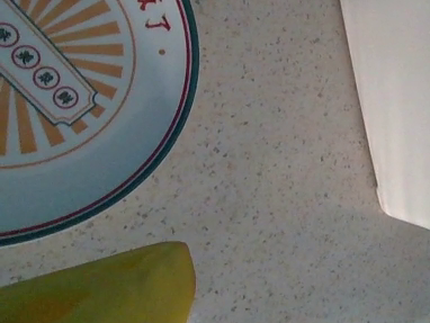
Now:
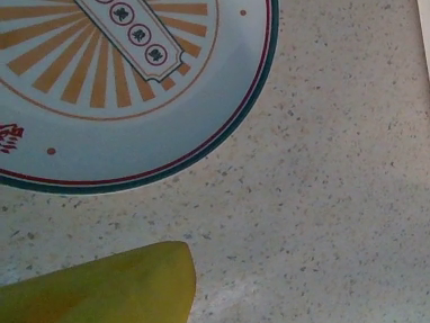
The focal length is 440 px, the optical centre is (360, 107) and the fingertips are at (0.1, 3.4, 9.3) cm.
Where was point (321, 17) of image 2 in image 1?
[247, 53]
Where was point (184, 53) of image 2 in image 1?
[97, 95]
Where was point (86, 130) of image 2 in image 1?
out of view
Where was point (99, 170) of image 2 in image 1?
[2, 221]
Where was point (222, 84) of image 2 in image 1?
[140, 125]
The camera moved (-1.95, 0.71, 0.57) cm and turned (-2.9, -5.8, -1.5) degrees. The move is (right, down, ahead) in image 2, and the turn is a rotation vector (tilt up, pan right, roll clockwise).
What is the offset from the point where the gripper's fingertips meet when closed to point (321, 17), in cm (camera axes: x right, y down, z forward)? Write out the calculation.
Same point in image 1: (247, 53)
Lens distortion: small
With the camera's turn undone = (247, 53) rotated by (2.9, 5.8, 1.5) degrees = (294, 29)
Parallax in x = 294 - 321 = -27 px
Pixels from centre = 294 - 360 = -66 px
Depth = (focal length · move right - pixels from centre · move ahead) / parallax = (440 · (-1.95) - (-66) · 0.57) / (-27) = (-858 - (-37.62)) / (-27) = -820.38 / (-27) = 30.4 cm
Right of the camera = (x - centre x) · depth / focal length = (321 - 360) · 30.4 / 440 = -2.7 cm
Down from the camera = (y - centre y) · depth / focal length = (17 - 107) · 30.4 / 440 = -6.2 cm
From the fingertips = (right, down, depth) - fingertips = (-2.7, -6.2, 30.4) - (0.1, 3.4, 9.3) = (-2.8, -9.6, 21.1) cm
Between the fingers? no
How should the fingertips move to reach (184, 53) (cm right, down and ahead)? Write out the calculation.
Same point in image 1: (97, 95)
Lens distortion: small
With the camera's turn undone = (97, 95) rotated by (2.9, 5.8, 1.5) degrees = (154, 68)
Parallax in x = 154 - 184 = -30 px
Pixels from centre = 154 - 360 = -206 px
Depth = (focal length · move right - pixels from centre · move ahead) / parallax = (440 · (-1.95) - (-206) · 0.57) / (-30) = (-858 - (-117.42)) / (-30) = -740.58 / (-30) = 24.7 cm
Right of the camera = (x - centre x) · depth / focal length = (184 - 360) · 24.7 / 440 = -9.9 cm
Down from the camera = (y - centre y) · depth / focal length = (53 - 107) · 24.7 / 440 = -3.0 cm
From the fingertips = (right, down, depth) - fingertips = (-9.9, -3.0, 24.7) - (0.1, 3.4, 9.3) = (-10.0, -6.4, 15.4) cm
Between the fingers? no
